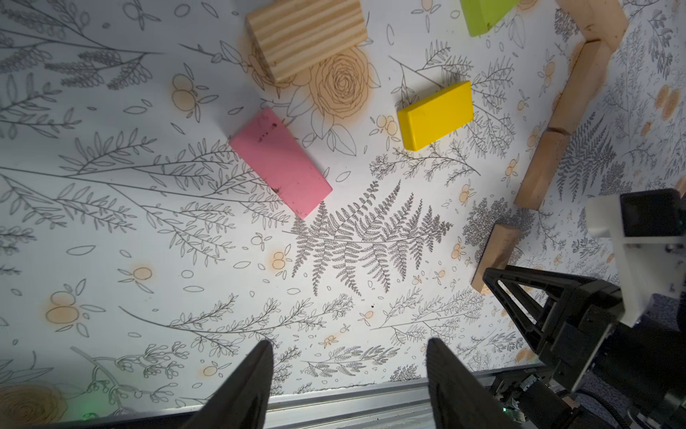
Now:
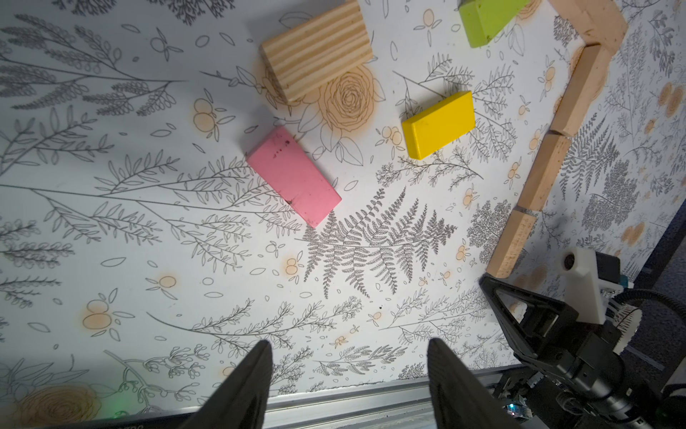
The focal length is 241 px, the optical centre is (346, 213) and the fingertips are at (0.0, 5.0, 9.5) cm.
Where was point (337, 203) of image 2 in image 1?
[327, 194]
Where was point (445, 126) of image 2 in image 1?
[442, 116]
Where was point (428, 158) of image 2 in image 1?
[424, 150]
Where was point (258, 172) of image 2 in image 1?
[243, 157]
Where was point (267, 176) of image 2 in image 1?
[252, 162]
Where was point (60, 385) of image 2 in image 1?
[21, 384]
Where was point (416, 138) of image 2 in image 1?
[411, 128]
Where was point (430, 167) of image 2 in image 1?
[426, 160]
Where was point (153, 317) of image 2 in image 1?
[126, 311]
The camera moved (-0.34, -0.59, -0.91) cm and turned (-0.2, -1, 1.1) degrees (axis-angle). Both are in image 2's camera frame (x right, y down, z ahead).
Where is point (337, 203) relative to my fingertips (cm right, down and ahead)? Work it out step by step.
In image 1: (327, 194)
Lens distortion: small
With the camera's turn undone = (327, 194) rotated by (0.2, 1, -1.1) degrees = (331, 194)
Parallax in y = 194 - 203 = -9 px, too small to triangulate
Estimated depth ≈ 16.8 cm
Right of the camera = (x - centre x) · depth / focal length = (337 - 346) · 16.8 / 241 = -0.6 cm
Down from the camera = (y - centre y) · depth / focal length = (203 - 213) · 16.8 / 241 = -0.7 cm
Offset = (right, down, depth) - fingertips = (-0.6, -0.7, 16.8) - (0.0, 5.0, 9.5) = (-0.6, -5.7, 7.3) cm
Between the fingers? no
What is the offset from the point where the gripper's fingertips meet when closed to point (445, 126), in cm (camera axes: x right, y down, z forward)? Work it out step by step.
In image 1: (442, 116)
Lens distortion: small, but non-square pixels can throw off triangulation
Estimated depth ≈ 18.4 cm
Right of the camera ≈ 7.5 cm
Down from the camera ≈ -6.2 cm
Offset = (right, down, depth) - fingertips = (7.5, -6.2, 18.4) - (0.0, 5.0, 9.5) = (7.5, -11.2, 8.9) cm
Between the fingers? no
